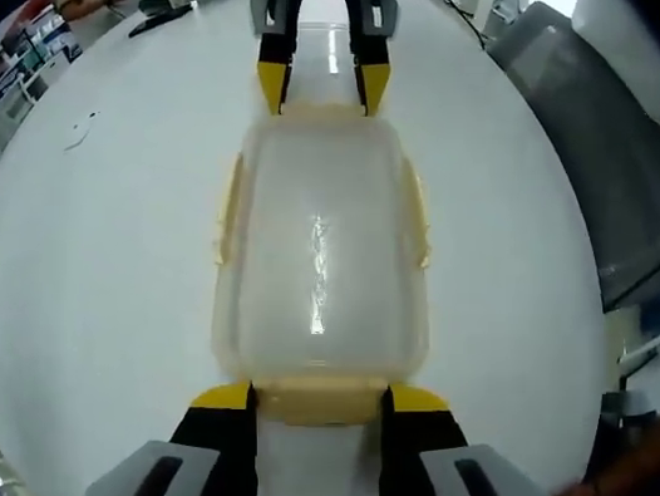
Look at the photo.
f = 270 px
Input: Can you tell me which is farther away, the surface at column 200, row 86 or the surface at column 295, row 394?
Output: The surface at column 200, row 86
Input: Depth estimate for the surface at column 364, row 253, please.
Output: About 14.3 centimetres
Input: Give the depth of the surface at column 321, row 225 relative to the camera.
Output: About 14.8 centimetres
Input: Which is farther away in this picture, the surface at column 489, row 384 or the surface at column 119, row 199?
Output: The surface at column 119, row 199
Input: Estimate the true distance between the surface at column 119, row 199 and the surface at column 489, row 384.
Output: About 29.9 centimetres
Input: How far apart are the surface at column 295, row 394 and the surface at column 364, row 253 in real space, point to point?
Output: About 8.1 centimetres
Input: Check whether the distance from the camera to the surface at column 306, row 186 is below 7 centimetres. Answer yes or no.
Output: No
